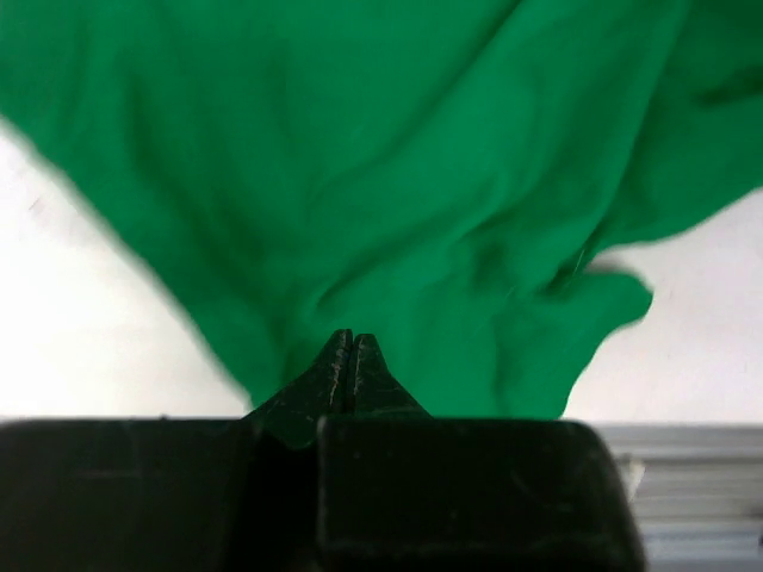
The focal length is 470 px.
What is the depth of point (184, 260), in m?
0.197
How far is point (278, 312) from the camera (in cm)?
21.6
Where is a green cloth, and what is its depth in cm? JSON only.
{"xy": [407, 172], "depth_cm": 19.1}
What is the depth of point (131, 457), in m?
0.033
